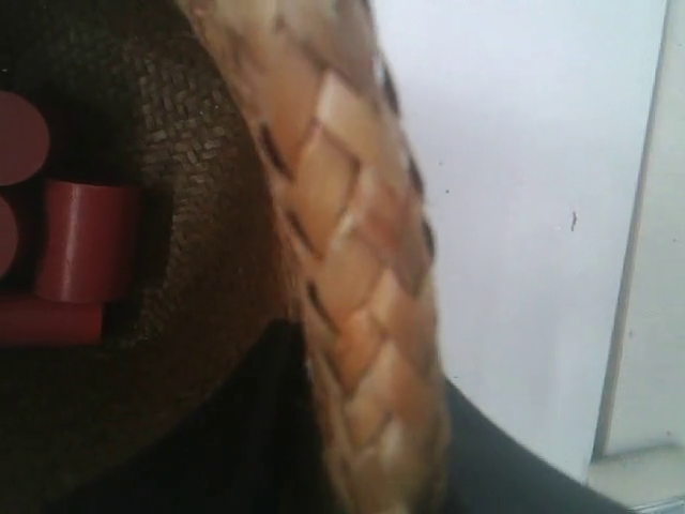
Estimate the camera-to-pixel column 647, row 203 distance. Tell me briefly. Roughly 15.6 inches.
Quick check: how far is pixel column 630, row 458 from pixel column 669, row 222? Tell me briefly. ~7.0 inches
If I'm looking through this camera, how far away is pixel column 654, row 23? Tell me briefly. 15.7 inches, roughly.
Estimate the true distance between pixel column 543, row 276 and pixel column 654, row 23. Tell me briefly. approx 8.3 inches
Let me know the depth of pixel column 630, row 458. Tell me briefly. The depth is 15.5 inches.
